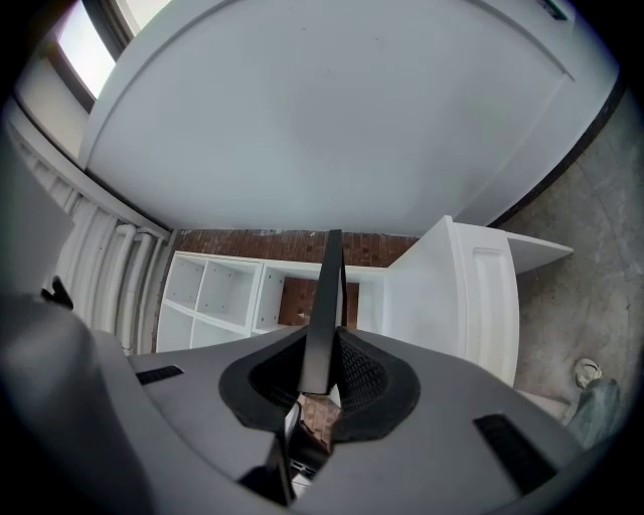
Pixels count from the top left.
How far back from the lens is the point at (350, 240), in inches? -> 38.2 inches
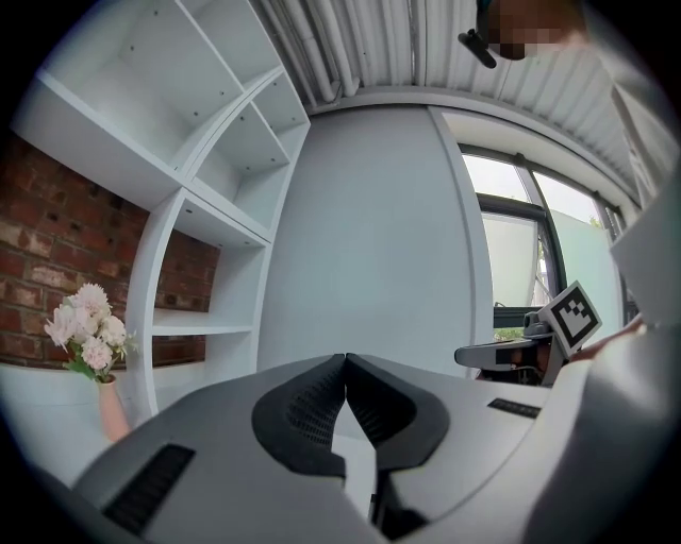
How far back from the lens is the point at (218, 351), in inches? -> 16.5 inches
